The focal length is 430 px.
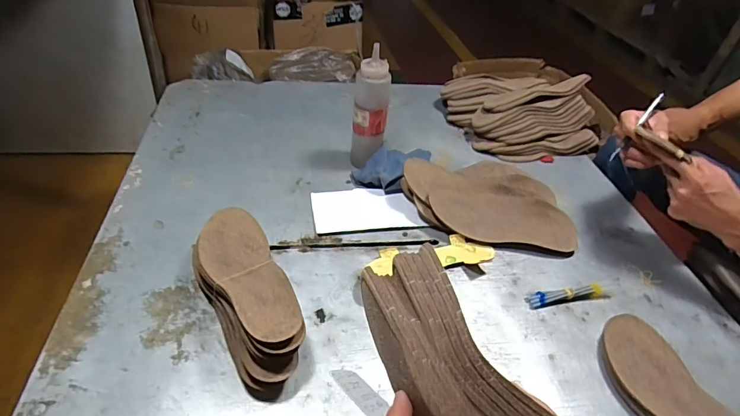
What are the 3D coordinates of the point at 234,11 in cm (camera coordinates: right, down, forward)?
(-48.5, -70.3, 154.7)

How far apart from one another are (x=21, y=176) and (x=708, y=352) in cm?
169.7

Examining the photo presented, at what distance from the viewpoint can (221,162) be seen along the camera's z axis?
776mm

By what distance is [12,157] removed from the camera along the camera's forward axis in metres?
1.342

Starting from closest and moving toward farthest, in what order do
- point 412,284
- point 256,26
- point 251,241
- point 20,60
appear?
point 412,284 < point 251,241 < point 20,60 < point 256,26

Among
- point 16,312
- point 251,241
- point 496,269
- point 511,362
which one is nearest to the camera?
point 511,362

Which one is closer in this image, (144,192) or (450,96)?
(144,192)

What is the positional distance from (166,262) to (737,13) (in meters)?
2.695

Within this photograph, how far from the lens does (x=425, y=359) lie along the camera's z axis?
27.3cm

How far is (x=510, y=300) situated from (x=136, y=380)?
0.475 metres

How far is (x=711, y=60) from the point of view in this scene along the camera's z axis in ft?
7.048

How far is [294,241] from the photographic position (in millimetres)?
652

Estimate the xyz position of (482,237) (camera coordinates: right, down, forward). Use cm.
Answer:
(17.6, 4.6, 67.6)

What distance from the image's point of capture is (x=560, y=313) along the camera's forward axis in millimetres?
596

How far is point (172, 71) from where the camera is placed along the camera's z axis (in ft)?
5.409

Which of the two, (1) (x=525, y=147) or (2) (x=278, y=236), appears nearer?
(2) (x=278, y=236)

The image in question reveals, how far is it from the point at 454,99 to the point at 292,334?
67.9 cm

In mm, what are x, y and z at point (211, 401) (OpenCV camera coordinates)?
(-169, 208, 464)

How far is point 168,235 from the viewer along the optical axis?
0.635m

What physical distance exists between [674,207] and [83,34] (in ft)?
4.852

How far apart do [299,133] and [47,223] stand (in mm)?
832

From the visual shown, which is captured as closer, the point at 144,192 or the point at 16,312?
the point at 144,192

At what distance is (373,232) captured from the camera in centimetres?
68.3
